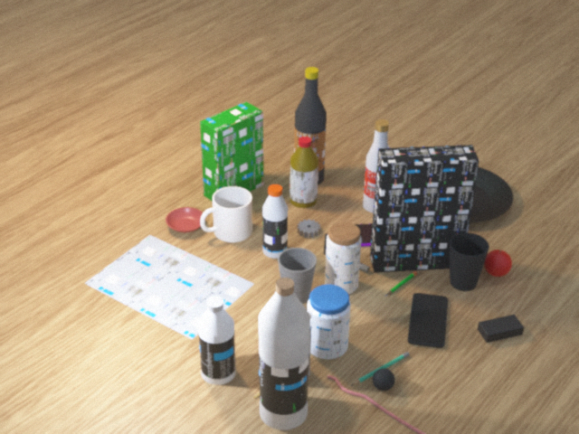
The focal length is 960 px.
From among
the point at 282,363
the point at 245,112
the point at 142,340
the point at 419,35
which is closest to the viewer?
the point at 282,363

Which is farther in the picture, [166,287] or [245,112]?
[245,112]

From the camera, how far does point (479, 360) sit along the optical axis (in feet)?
6.180

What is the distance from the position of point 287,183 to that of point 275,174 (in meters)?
0.046

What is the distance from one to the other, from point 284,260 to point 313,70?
1.580ft

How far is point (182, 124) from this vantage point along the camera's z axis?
2.595 metres

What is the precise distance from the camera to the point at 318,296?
1832mm

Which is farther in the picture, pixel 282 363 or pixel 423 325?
pixel 423 325

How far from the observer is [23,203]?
229.0 cm

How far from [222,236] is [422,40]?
1.189 meters

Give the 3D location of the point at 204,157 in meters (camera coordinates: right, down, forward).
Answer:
(-0.201, -0.139, 2.252)

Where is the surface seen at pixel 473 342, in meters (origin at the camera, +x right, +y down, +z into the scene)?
(0.370, 0.252, 1.925)

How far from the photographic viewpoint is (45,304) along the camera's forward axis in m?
2.002

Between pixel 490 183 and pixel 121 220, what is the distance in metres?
0.902

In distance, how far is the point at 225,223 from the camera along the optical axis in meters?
2.150

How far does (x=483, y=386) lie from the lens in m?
1.827

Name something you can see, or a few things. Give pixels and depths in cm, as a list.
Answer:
- box (421, 205): 199.9 cm

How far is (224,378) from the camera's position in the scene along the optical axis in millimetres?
1817
